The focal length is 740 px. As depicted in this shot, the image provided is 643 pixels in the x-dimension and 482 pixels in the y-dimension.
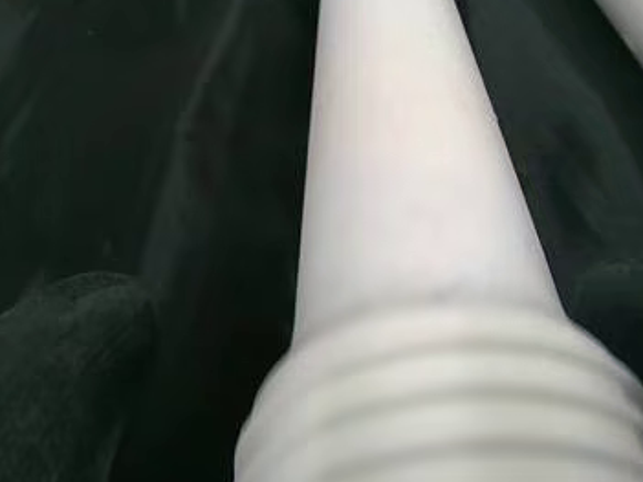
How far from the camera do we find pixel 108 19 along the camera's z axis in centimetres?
24.9

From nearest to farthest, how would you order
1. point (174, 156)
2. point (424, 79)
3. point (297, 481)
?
point (297, 481) < point (424, 79) < point (174, 156)

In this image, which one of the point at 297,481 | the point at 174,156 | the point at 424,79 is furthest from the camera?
the point at 174,156

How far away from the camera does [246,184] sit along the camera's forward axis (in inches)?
6.49

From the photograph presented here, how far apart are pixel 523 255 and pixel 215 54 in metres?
0.144

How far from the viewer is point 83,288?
85mm

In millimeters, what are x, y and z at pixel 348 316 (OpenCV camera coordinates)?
(3, 8, 82)

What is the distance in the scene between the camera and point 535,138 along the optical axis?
16.5cm

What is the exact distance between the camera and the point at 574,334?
0.074 metres

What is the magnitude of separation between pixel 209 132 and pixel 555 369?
0.129 metres

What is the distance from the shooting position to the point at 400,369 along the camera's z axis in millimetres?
68

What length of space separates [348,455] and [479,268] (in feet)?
0.102

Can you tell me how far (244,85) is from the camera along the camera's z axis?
199mm

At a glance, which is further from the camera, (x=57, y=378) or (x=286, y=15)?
(x=286, y=15)

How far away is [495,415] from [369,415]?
11mm

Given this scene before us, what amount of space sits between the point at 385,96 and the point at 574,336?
5.8 cm

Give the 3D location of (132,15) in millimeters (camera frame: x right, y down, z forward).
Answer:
(-64, -77, 248)

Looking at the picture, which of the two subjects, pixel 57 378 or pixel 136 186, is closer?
pixel 57 378

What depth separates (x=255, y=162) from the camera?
171mm

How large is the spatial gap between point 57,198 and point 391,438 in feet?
0.419

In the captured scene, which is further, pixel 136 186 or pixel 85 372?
pixel 136 186

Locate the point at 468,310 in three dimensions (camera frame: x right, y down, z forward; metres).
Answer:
(0.015, 0.007, 0.074)

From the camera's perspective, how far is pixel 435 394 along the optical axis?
0.065m
